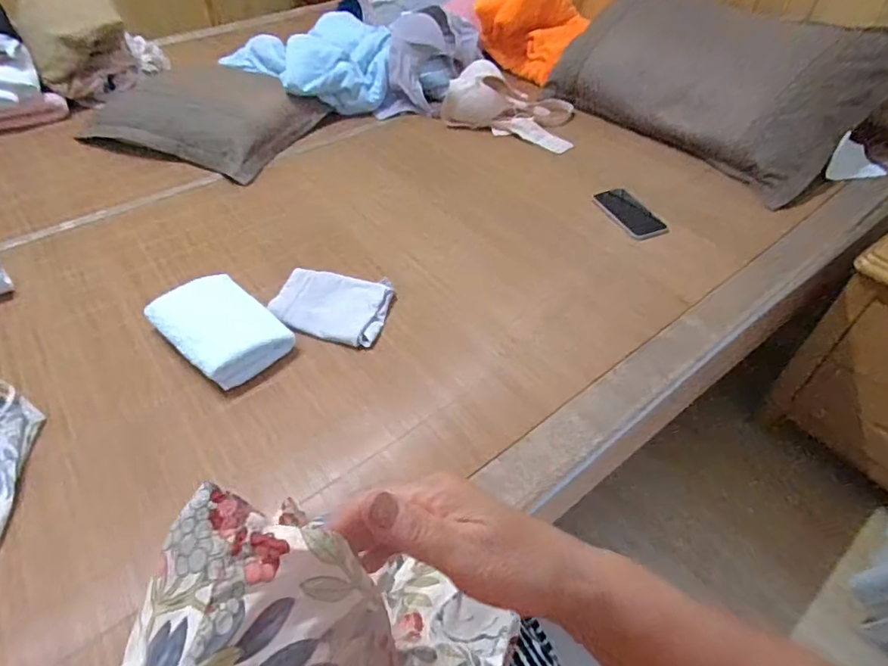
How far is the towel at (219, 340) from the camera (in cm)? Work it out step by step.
Edges: (175, 288), (265, 371)
Actual size ≈ 17.0 cm
Size in the image = sqrt((265 - 175)^2 + (371 - 288)^2) = 122 px
Focal length ≈ 520 px
Distance from the camera = focal length * actual size / size in the image = 520 * 17.0 / 122 = 72.5 cm
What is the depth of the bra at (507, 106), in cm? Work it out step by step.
Edges: (448, 87), (570, 119)
Actual size ≈ 29.1 cm
Size in the image = sqrt((570 - 448)^2 + (119 - 87)^2) = 126 px
Distance from the camera = focal length * actual size / size in the image = 520 * 29.1 / 126 = 120.1 cm
